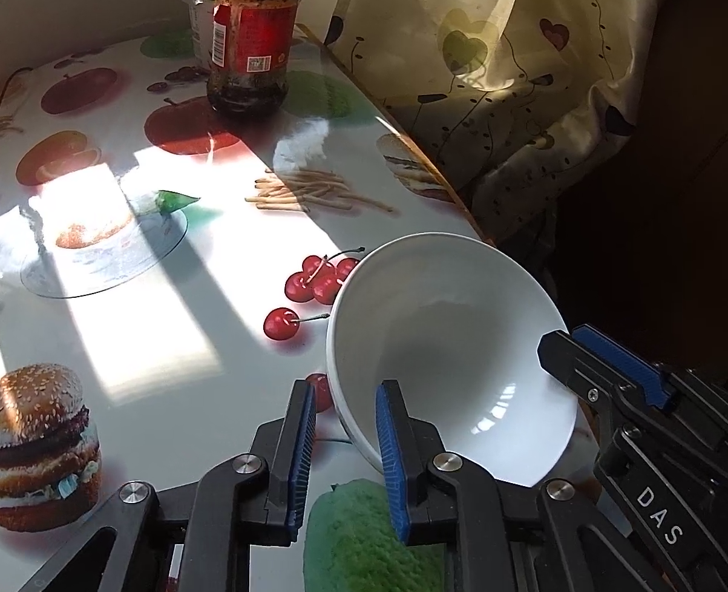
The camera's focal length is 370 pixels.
### which one closer to camera, the red-labelled jar at pixel (257, 28) or the table at pixel (200, 352)?
the table

### From this vantage point, how far off is the white bowl at pixel (454, 352)?
15.4 centimetres

### distance camera the spot at pixel (641, 342)
72.0 centimetres

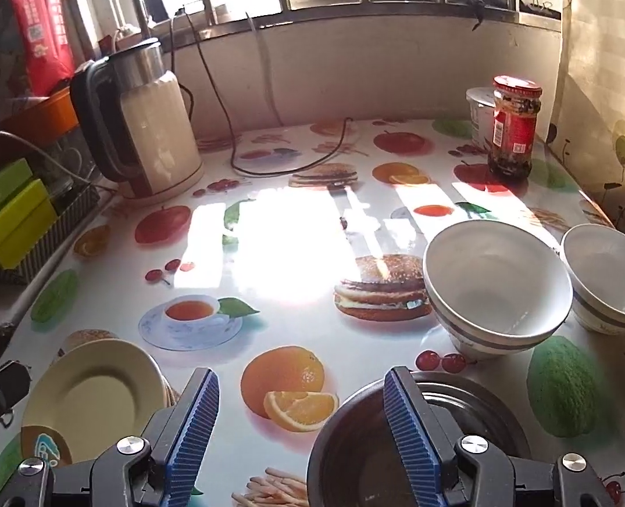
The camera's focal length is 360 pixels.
### which one closer to camera, the white tub at pixel (479, 111) or the spot at pixel (215, 133)?
the white tub at pixel (479, 111)

### From this vantage point, how far off is the spot at pixel (542, 57)?
50.4 centimetres

### distance camera the red-lidded jar at pixel (514, 125)
38.1 centimetres

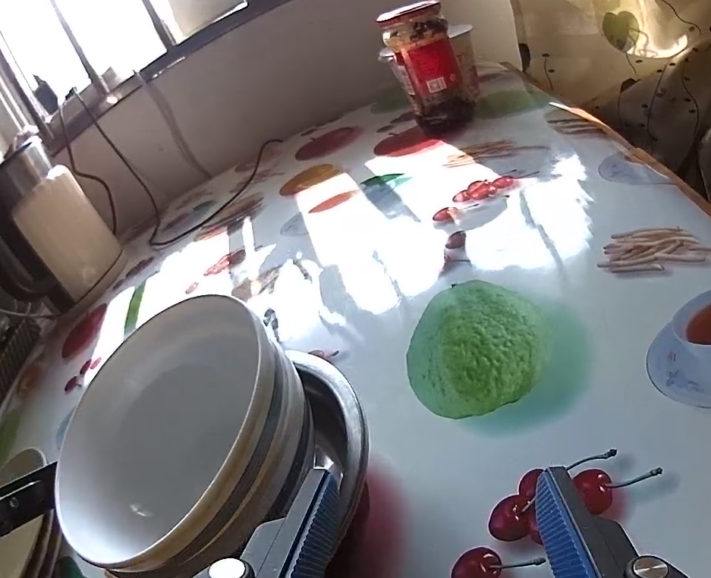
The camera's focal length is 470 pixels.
### which one closer to camera, the spot at pixel (117, 551) or the metal dish at pixel (343, 425)?
the spot at pixel (117, 551)

### From this vantage point, how far off is the spot at pixel (567, 24)?
46.5 centimetres

### distance camera the spot at pixel (550, 117)
39.0 centimetres

